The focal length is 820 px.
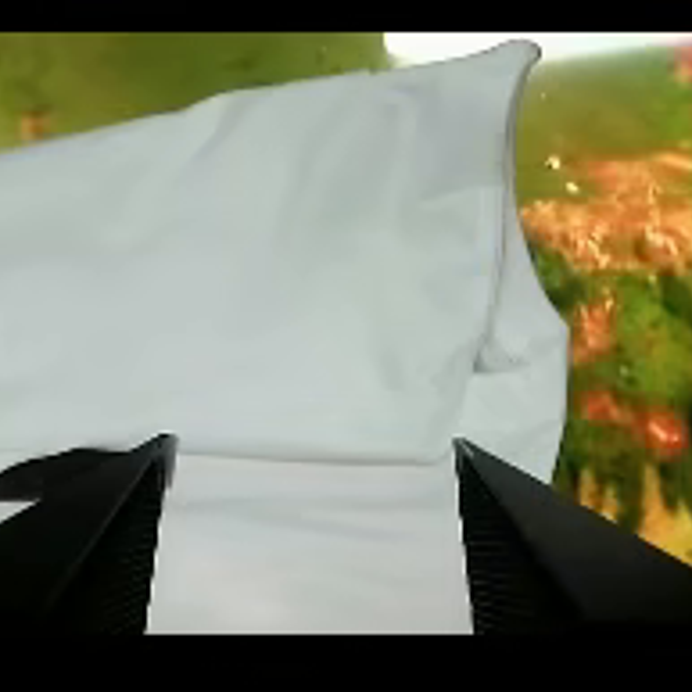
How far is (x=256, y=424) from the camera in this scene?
406 mm

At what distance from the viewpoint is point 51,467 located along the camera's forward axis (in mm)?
429

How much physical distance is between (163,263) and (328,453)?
128 millimetres

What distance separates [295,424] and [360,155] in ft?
0.436

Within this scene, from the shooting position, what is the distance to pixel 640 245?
39.2 centimetres

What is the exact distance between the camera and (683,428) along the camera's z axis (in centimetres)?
38.7

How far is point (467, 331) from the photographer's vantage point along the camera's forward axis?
0.387 metres

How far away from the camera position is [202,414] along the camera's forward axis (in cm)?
41.1

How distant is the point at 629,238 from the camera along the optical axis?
393 mm

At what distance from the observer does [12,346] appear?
0.436 m

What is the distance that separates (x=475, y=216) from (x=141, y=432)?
0.198 m

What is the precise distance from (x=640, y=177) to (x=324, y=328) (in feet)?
0.531

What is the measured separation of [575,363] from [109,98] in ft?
0.931

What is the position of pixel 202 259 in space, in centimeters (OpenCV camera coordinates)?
(-7.2, -4.3, 41.2)

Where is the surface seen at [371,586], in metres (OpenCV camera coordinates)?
(0.013, 0.120, 0.407)

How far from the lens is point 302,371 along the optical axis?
39.9 cm

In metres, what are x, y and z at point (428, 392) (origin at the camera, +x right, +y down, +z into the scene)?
(0.039, 0.022, 0.390)

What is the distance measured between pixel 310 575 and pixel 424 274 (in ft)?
0.531
